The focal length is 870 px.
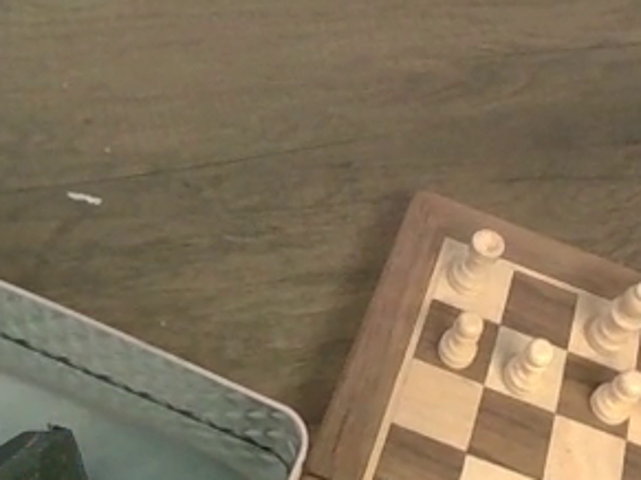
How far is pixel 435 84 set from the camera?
0.474 m

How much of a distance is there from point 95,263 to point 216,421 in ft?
0.302

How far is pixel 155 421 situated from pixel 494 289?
0.149 m

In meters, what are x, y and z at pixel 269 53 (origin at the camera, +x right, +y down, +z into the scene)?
(-0.027, -0.101, 0.468)

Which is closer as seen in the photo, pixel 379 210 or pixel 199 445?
pixel 199 445

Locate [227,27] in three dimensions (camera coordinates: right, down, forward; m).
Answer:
(-0.050, -0.117, 0.474)

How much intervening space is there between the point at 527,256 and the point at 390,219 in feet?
0.229

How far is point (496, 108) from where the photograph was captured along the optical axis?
0.471m

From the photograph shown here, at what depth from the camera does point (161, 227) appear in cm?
39.8

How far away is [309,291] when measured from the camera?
1.279ft

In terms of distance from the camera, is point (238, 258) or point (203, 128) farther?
point (203, 128)

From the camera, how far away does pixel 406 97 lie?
46.5 centimetres

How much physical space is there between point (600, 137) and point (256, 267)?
21.2 centimetres

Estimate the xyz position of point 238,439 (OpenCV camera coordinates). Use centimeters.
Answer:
(-3.0, 7.6, 34.4)

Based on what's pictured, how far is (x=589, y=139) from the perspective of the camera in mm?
468

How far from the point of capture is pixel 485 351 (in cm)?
35.6

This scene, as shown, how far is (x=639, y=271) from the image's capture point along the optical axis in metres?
0.422

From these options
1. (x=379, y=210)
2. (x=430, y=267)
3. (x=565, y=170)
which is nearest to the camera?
(x=430, y=267)

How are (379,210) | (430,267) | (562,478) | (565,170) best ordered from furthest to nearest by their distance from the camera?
(565,170) → (379,210) → (430,267) → (562,478)

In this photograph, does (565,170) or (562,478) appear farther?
(565,170)

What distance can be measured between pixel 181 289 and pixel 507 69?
0.762 ft

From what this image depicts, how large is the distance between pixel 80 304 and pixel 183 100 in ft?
0.402

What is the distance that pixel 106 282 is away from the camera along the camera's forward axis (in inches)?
14.91
